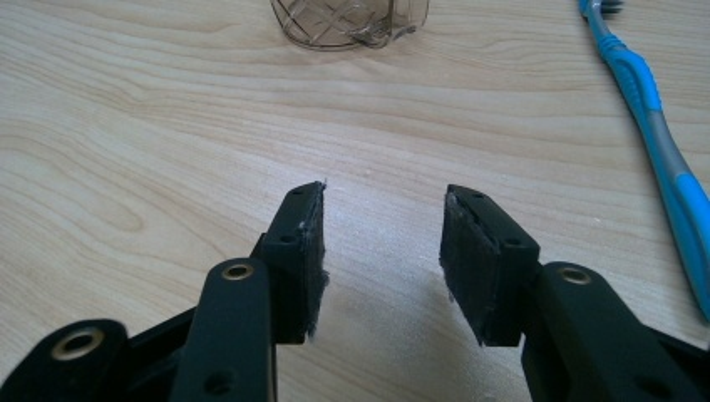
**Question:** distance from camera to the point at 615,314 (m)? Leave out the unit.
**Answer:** 0.058

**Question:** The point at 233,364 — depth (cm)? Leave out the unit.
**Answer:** 4.9

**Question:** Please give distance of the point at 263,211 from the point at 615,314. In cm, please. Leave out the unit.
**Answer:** 11.3

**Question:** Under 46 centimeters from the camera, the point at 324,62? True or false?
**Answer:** True.

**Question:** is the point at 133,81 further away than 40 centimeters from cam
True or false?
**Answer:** False.

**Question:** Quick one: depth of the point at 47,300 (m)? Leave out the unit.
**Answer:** 0.128

